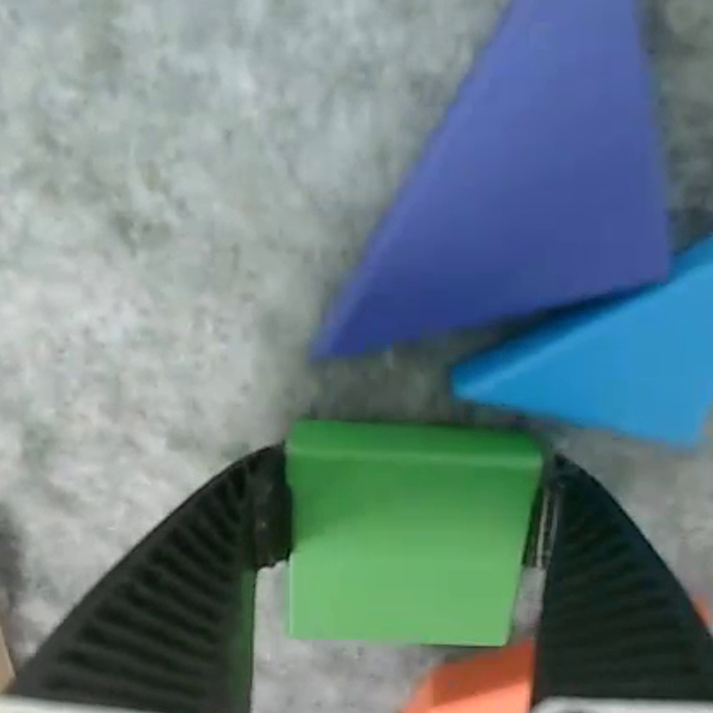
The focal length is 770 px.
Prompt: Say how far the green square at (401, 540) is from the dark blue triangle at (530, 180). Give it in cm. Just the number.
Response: 5.4

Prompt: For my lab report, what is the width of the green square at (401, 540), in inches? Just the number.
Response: 1.4

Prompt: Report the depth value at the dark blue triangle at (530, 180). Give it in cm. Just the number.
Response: 9.2

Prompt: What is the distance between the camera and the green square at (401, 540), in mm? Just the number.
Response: 112

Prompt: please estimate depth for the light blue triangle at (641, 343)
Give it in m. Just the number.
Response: 0.102

